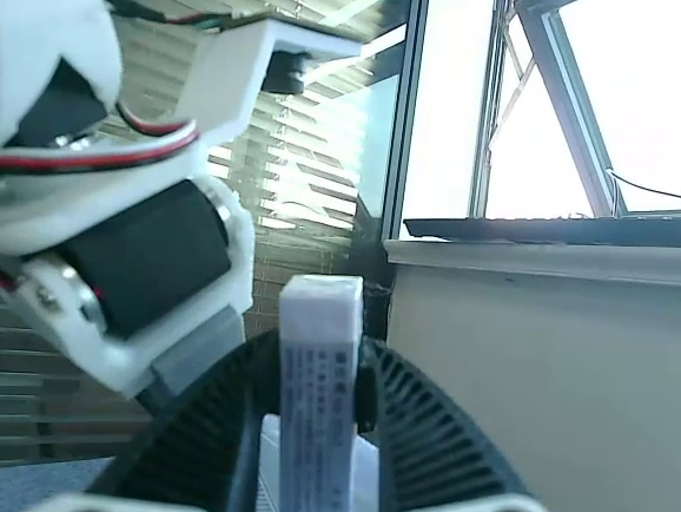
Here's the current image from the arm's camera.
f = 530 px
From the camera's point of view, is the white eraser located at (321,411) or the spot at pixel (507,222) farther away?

The spot at pixel (507,222)

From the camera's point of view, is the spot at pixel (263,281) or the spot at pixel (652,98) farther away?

The spot at pixel (652,98)

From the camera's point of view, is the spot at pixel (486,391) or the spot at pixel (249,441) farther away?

The spot at pixel (486,391)

